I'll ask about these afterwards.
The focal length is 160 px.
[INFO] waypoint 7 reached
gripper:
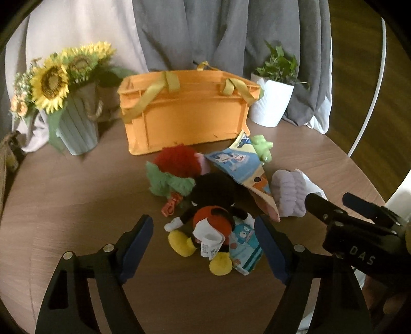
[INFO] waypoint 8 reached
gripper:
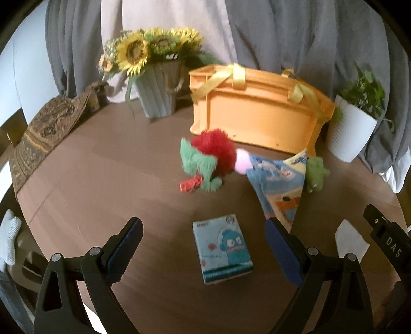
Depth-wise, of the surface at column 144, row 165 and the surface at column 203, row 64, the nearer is the surface at column 144, row 165.
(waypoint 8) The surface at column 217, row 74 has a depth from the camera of 0.23 meters.
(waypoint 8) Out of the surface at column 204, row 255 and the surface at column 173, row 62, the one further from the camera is the surface at column 173, row 62.
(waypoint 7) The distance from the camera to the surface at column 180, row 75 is 0.36 meters.
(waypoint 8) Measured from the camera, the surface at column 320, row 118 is 0.22 meters away.
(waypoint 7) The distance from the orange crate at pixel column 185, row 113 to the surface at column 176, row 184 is 0.16 meters.
